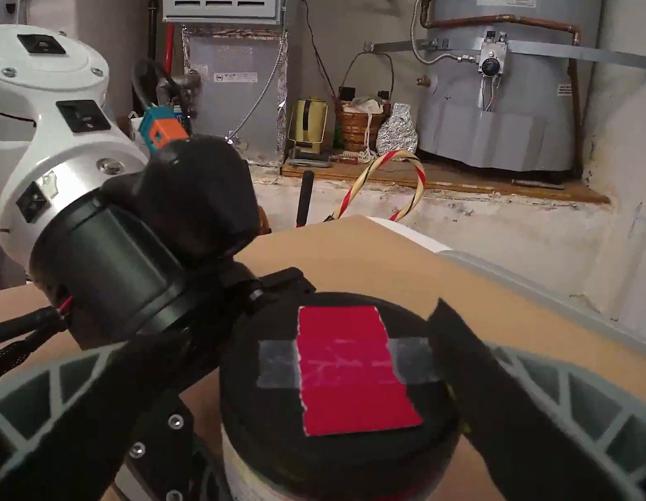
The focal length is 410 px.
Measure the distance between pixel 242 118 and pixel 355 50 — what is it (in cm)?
68.4

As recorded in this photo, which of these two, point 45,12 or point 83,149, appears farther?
point 45,12

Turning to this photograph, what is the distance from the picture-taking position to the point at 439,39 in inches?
53.78

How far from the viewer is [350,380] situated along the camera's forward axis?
11.1 cm

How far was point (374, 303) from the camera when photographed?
5.53 inches

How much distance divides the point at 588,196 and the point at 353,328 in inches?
60.46

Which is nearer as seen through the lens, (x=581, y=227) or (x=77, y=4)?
(x=77, y=4)

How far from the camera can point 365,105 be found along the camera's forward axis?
1.50 m

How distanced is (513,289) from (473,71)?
1.19 m

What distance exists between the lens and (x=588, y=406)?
73 millimetres

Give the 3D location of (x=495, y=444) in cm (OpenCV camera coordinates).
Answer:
(3.8, 4.3, 8.6)

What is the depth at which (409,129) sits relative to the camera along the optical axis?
4.999 feet

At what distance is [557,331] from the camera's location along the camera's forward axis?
11.17 inches

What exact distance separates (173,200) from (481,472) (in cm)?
17.9

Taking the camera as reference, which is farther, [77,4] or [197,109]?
[197,109]

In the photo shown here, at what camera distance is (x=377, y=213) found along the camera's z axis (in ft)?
4.22

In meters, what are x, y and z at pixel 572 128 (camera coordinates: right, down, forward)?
(0.891, -0.427, 1.351)

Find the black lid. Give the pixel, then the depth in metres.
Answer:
(279, 436), 0.095 metres
